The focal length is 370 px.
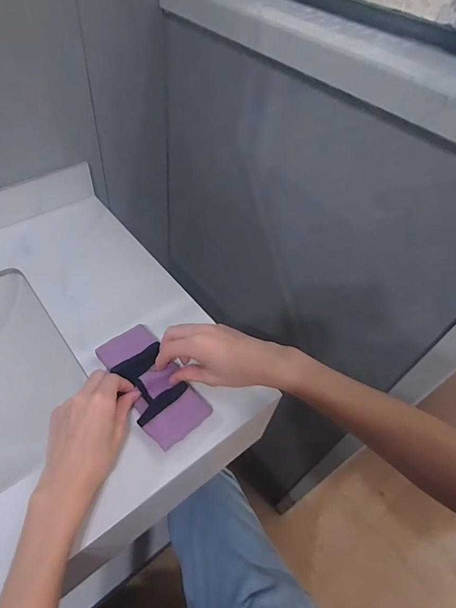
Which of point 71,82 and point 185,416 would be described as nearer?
point 185,416

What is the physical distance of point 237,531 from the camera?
1.968 feet

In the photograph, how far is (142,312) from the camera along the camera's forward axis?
1.719 feet

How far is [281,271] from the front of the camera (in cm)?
64.1

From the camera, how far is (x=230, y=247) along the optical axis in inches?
28.65

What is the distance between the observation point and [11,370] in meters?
0.574

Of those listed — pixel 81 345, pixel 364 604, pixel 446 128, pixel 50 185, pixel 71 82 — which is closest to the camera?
pixel 446 128

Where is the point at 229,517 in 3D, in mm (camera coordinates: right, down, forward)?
(-3, 352, 617)

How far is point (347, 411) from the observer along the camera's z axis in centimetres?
37.0

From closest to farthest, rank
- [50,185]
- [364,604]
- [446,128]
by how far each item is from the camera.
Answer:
[446,128] < [50,185] < [364,604]

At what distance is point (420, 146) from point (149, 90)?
450 mm

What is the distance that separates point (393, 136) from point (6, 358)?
614mm

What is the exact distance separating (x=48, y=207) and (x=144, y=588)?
1.028 metres

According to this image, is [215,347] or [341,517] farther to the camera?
[341,517]

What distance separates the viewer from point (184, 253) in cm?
87.5

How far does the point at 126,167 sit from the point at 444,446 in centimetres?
64.3

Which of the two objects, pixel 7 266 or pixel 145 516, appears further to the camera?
pixel 7 266

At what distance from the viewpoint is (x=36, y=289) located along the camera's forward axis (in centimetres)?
51.7

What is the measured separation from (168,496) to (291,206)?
1.441 feet

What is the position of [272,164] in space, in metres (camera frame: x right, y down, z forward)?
(0.058, -0.198, 0.539)

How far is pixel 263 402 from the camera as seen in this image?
46.0cm

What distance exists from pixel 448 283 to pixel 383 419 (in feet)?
0.564

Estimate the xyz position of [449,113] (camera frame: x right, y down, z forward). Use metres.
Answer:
(0.189, -0.165, 0.346)
